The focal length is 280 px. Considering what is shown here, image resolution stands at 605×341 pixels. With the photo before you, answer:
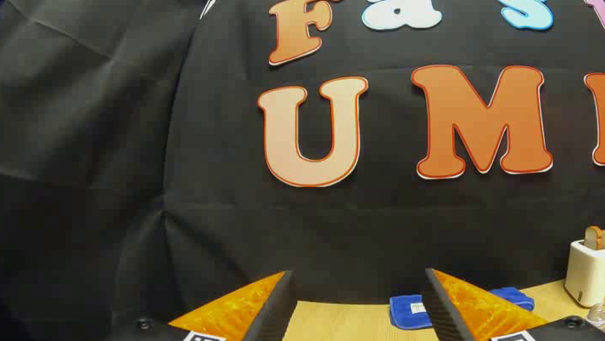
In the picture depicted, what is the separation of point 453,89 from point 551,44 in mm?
381

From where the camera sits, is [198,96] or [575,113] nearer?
[575,113]

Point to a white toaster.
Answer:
(599, 271)

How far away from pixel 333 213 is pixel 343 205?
3.5 cm

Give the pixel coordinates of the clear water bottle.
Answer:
(602,315)

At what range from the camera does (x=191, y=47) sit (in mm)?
826

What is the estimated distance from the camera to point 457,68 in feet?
1.862

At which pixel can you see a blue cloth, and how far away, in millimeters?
[408, 312], 540 millimeters

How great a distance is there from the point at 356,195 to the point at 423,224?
0.616ft

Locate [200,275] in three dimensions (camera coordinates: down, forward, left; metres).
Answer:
(0.365, 0.755, 0.333)

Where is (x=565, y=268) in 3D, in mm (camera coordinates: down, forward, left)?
(331, 431, -691)

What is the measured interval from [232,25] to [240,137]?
1.552 ft

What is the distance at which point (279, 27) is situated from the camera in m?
0.766

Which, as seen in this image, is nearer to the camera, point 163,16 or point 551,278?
point 551,278

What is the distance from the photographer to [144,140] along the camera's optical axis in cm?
69.3

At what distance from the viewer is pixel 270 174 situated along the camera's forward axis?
738 millimetres

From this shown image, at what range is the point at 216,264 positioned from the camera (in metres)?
0.758

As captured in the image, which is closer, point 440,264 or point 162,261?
point 440,264

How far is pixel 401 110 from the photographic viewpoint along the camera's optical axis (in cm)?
62.9

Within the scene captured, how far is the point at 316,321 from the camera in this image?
58.3 cm
